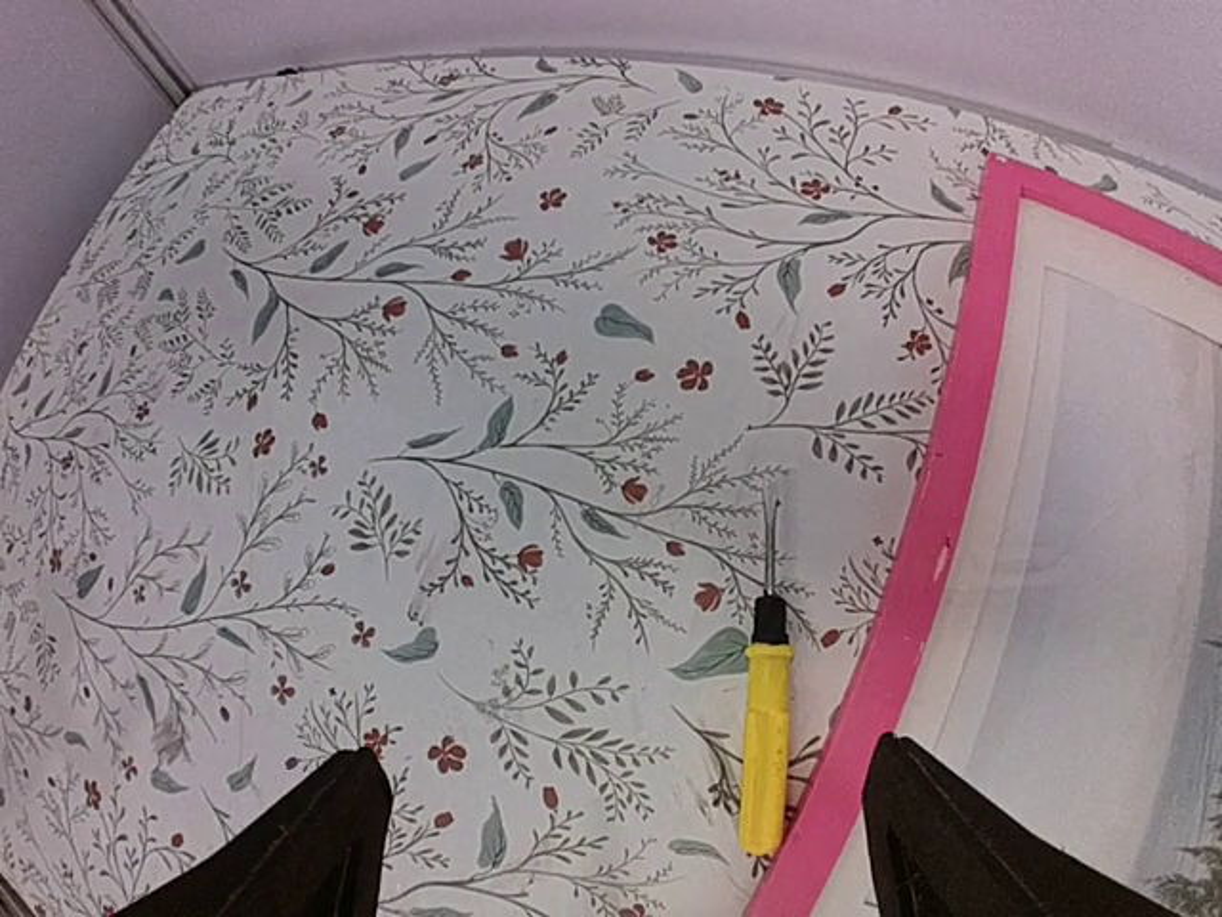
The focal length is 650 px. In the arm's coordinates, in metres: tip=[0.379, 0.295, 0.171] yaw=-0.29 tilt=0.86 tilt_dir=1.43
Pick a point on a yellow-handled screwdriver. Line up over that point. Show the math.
Yellow-handled screwdriver: pixel (770, 654)
Going straight down, the gripper lands at: (691, 745)
Offset right in the image: about 0.032 m
Offset up in the image: about 0.033 m
Image right, in the arm's axes = (cos(yaw), sin(yaw)) = (cos(-0.29), sin(-0.29)) = (0.958, -0.286)
Image up, in the arm's axes = (-sin(yaw), cos(yaw)) = (0.286, 0.958)
Move = offset right * image right + offset up * image up = 0.032 * (0.958, -0.286) + 0.033 * (0.286, 0.958) = (0.040, 0.022) m
Target = tip + move = (0.379, 0.295) + (0.040, 0.022) = (0.419, 0.317) m
Length of the move = sqrt(0.040^2 + 0.022^2) = 0.046 m
Lined up before moving (within 0.02 m)? 0.046 >= 0.02, so no
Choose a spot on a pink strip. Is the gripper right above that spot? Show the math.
Pink strip: pixel (884, 677)
Going straight down, the gripper lands at: (691, 745)
Offset right in the image: about 0.073 m
Offset up in the image: about 0.020 m
Image right, in the arm's axes = (cos(yaw), sin(yaw)) = (cos(-0.29), sin(-0.29)) = (0.958, -0.286)
Image up, in the arm's axes = (-sin(yaw), cos(yaw)) = (0.286, 0.958)
Move = offset right * image right + offset up * image up = 0.073 * (0.958, -0.286) + 0.020 * (0.286, 0.958) = (0.076, -0.002) m
Target = tip + move = (0.379, 0.295) + (0.076, -0.002) = (0.455, 0.293) m
Length of the move = sqrt(0.076^2 + (-0.002)^2) = 0.076 m
Lined up (within 0.02 m)? 0.076 >= 0.02, so no
